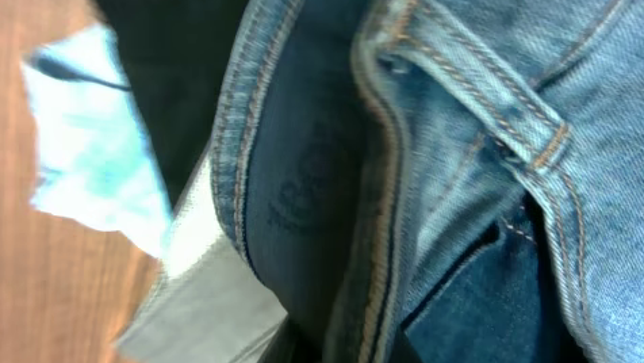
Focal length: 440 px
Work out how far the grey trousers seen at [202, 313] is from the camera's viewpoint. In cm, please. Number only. 15.9
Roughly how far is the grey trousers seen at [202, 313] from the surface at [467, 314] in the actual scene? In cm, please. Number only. 9.2
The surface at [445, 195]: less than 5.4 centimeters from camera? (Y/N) N
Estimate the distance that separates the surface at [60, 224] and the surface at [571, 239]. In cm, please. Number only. 19.4
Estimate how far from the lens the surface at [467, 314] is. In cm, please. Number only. 13.9
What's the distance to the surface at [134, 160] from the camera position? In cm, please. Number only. 16.2
